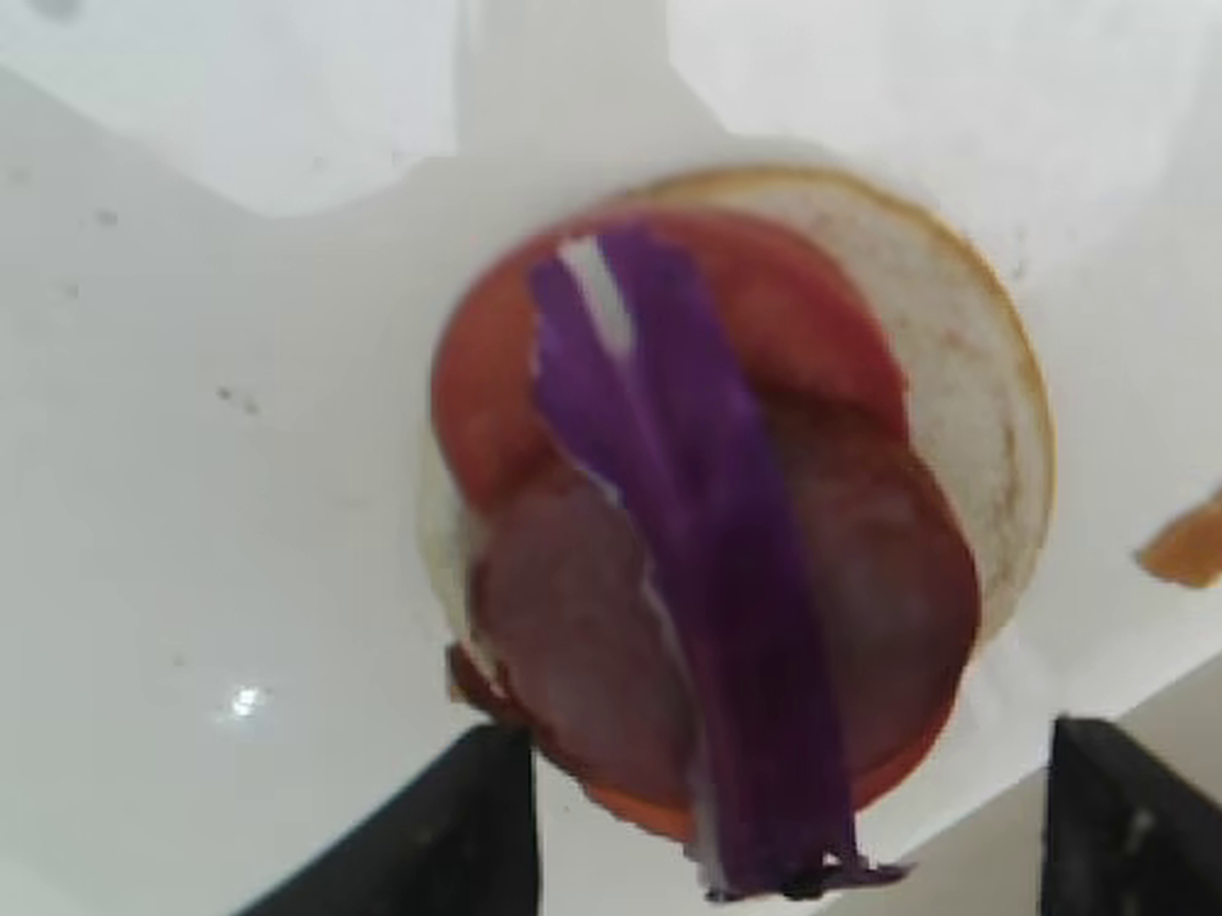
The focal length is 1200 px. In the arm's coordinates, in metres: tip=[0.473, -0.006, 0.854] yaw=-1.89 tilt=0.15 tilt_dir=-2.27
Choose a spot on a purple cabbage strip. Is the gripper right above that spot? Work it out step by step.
Purple cabbage strip: at (650, 410)
Where the gripper would land: (765, 691)
Error right in the image ≈ -0.012 m
Error up in the image ≈ 0.035 m
Image right, in the arm's axes = (cos(yaw), sin(yaw)) = (cos(-1.89), sin(-1.89)) = (-0.314, -0.949)
Image up, in the arm's axes = (-sin(yaw), cos(yaw)) = (0.949, -0.314)
Move = error right · image right + error up · image up = -0.012 · (-0.314, -0.949) + 0.035 · (0.949, -0.314) = (0.037, 0.000) m
Goal = tip + move = (0.473, -0.006) + (0.037, 0.000) = (0.510, -0.006) m
Distance to move = √(0.037² + 0.000²) = 0.037 m
Lined up (within 0.02 m)? 0.037 ≥ 0.02, so no
